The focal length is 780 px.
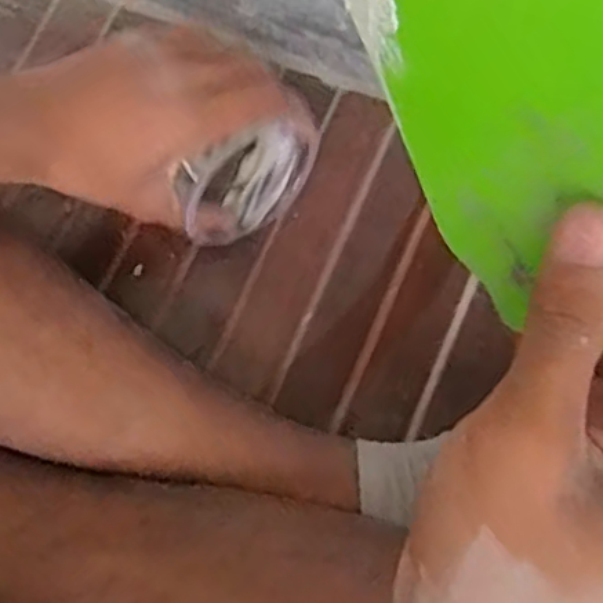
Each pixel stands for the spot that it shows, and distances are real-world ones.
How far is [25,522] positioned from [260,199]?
212mm

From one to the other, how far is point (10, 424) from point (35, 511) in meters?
0.042

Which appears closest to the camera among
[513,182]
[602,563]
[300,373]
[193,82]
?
[602,563]

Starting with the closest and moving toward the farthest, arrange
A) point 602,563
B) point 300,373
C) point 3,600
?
point 602,563 → point 3,600 → point 300,373

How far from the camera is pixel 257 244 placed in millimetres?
463

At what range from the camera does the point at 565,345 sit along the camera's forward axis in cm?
17.9

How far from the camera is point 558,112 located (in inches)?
6.97

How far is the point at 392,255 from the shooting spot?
460 mm

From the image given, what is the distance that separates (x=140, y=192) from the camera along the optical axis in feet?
1.310

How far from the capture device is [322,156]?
0.472 m

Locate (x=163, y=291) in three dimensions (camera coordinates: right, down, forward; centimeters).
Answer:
(-8.1, -0.6, 46.4)

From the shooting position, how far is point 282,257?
46.2 centimetres

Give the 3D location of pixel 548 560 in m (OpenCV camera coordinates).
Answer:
(0.057, 0.059, 0.178)

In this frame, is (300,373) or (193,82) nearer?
(193,82)

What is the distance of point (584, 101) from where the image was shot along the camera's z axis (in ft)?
0.554

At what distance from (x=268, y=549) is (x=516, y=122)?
22.0 cm

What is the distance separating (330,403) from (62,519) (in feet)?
0.516

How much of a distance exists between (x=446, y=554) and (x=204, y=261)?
0.306 meters

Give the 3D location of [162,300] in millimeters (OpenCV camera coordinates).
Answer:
(-82, -1, 463)

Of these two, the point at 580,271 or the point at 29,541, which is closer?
the point at 580,271

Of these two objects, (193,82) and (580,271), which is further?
(193,82)

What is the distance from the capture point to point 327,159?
47.1cm

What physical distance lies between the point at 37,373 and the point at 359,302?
184 millimetres
